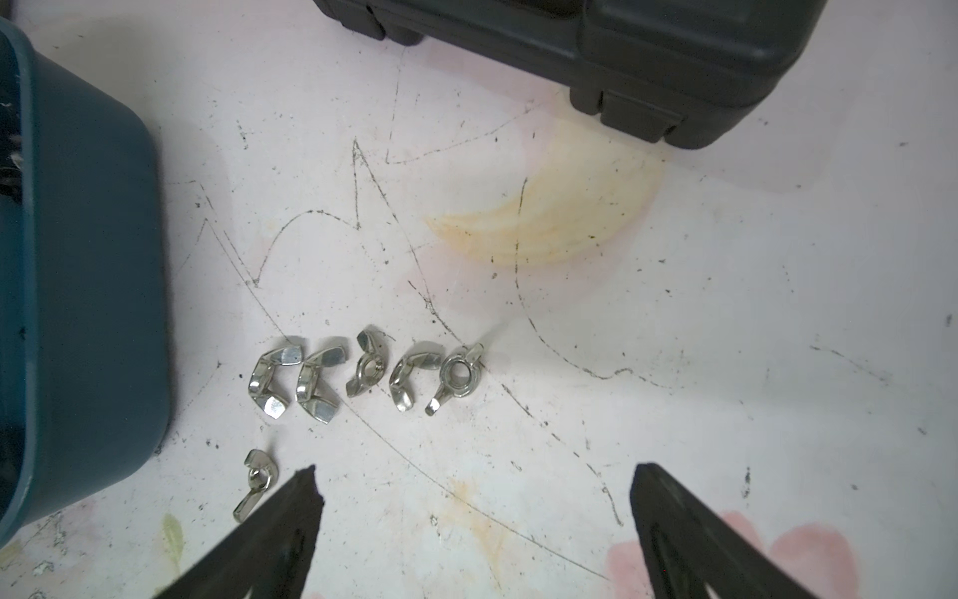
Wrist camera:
fingertip approach distance the black case near [670, 65] (mm)	77
lateral correction for the black case near [670, 65]	right
required vertical TCP shift to the black case near [670, 65], wrist frame (mm; use signs: + is up)	102
